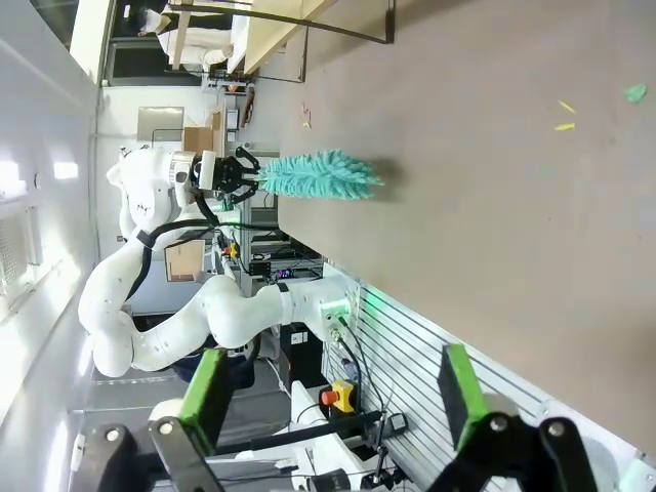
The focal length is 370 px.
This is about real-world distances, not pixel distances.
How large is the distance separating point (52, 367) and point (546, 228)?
14.664ft

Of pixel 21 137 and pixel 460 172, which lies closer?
pixel 460 172

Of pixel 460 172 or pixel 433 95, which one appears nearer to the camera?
pixel 460 172

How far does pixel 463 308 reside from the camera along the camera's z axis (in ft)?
1.479

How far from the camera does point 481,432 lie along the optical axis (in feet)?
0.283

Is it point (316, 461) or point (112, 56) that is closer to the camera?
point (316, 461)

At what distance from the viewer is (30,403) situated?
244.3cm

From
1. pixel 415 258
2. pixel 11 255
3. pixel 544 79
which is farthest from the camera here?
pixel 11 255

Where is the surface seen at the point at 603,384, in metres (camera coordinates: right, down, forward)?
(0.260, 0.125, 0.267)

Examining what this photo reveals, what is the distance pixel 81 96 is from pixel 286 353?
15.848 ft

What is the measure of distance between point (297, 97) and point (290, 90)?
0.239 feet

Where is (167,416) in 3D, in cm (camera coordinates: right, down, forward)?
(-4.6, 4.7, 9.2)

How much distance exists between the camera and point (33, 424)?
2.371m

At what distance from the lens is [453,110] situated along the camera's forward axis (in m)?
0.444

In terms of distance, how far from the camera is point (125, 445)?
0.080 metres

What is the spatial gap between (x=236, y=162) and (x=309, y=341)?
2.000 metres

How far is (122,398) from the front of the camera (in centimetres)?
415.6

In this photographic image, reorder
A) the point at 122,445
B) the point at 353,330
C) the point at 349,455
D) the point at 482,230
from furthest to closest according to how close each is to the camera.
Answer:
the point at 353,330
the point at 349,455
the point at 482,230
the point at 122,445

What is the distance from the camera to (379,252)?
63.2cm

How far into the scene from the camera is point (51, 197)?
11.626ft

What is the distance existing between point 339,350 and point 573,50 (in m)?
0.978

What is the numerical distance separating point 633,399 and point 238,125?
19.939ft

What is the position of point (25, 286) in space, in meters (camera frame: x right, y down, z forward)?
(-2.993, 0.331, 2.767)
